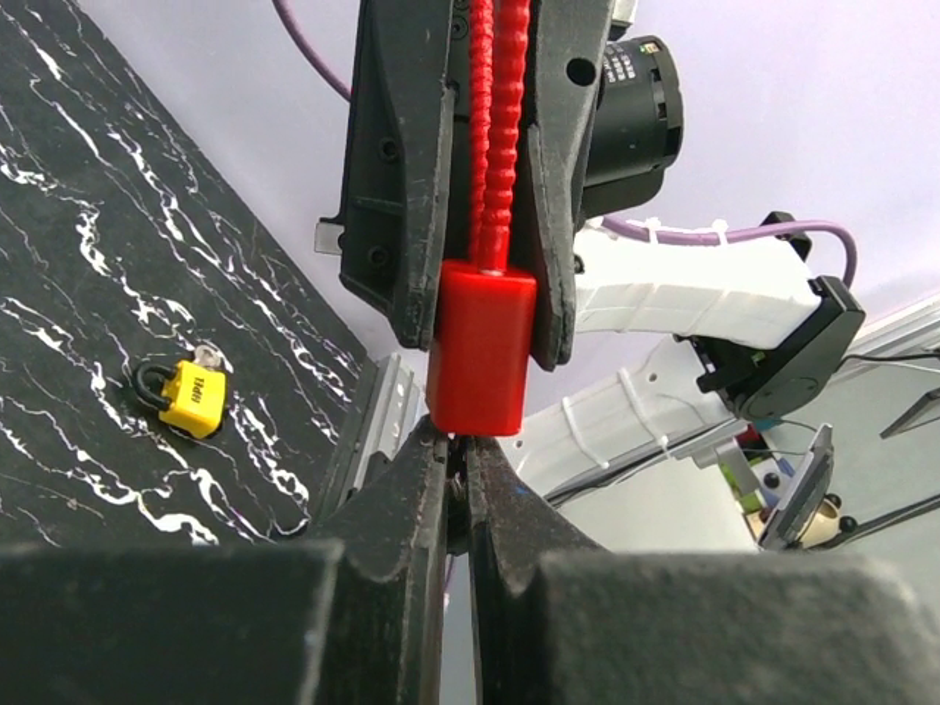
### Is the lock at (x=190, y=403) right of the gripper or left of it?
My answer: left.

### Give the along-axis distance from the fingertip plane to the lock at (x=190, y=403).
Around 17.8 cm to go.

